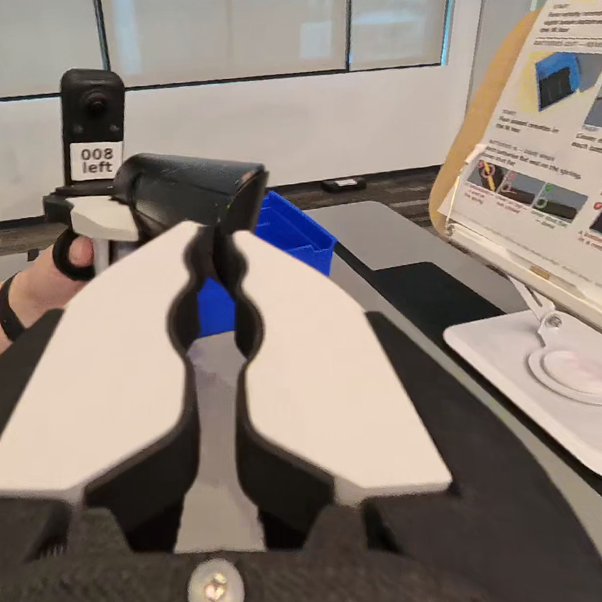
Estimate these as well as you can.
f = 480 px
Operator: how far away is the point at column 73, row 27 from the point at column 271, row 392
Use feet.
Robot: 10.1 feet
Operator: Which of these is closer to the viewer: the point at column 294, row 54 or the point at column 254, row 353?
Robot: the point at column 254, row 353
Operator: what is the distance from camera to the point at column 357, row 132 minus the distance to the point at column 187, row 58
Use feet.
Robot: 2.0 feet
Operator: Say the depth of the point at column 73, row 27. Use feet.
Robot: 7.9 feet
Operator: Length of the straight line joining the point at column 155, row 385 and the point at column 187, row 58 (feet)?
Robot: 10.2 feet
Operator: Calculate the distance from the point at column 294, row 54 to the point at column 357, row 132. Use feet.
Robot: 2.3 feet
Operator: What's the depth of the point at column 271, row 392 in this frame (feet)?
Robot: 0.3 feet
